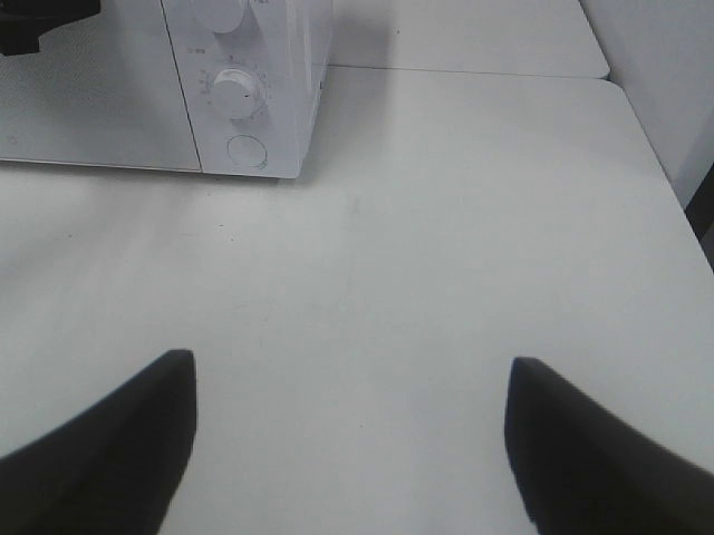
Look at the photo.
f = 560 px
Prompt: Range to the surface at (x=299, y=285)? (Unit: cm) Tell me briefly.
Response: About 45.0 centimeters from the camera.

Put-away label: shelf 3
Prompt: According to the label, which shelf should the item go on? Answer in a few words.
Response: Shelf 3

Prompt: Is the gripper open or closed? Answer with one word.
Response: Open

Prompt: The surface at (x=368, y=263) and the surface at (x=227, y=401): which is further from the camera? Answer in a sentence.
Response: It would be the surface at (x=368, y=263).

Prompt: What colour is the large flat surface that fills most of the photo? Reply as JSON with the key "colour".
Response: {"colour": "white"}

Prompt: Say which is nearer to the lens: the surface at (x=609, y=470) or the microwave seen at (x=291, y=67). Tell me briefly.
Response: The surface at (x=609, y=470), I think.

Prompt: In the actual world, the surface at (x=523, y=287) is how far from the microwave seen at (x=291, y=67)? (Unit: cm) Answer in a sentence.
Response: It's about 25.2 centimeters.

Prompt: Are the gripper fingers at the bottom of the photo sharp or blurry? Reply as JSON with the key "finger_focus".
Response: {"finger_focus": "blurry"}

